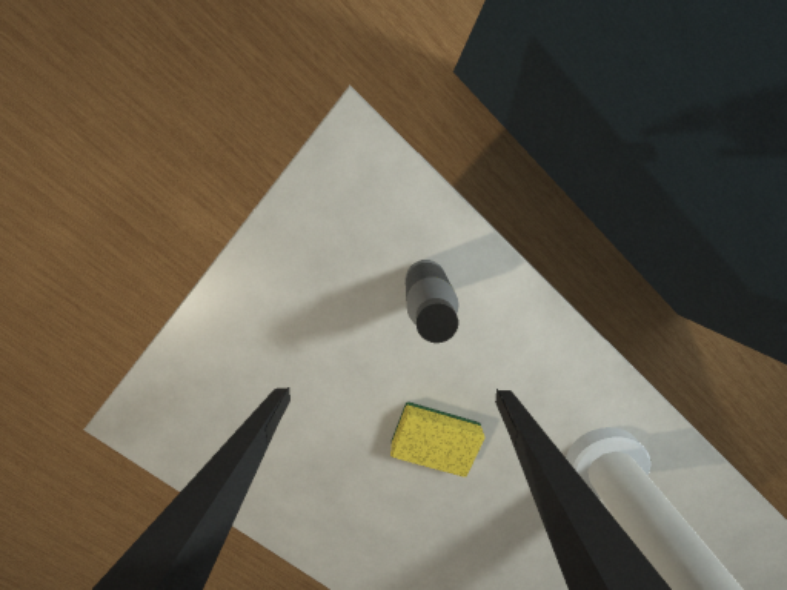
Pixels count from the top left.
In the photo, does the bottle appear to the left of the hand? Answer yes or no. No.
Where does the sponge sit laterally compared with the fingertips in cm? Right: 5 cm.
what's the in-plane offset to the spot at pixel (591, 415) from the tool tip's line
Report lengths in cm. Right: 23 cm; down: 16 cm.
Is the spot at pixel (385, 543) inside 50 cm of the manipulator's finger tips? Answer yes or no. Yes.
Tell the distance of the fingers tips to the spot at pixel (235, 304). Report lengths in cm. 27 cm.
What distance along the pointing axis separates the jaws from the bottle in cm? 11 cm.
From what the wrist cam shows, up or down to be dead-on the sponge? Down.
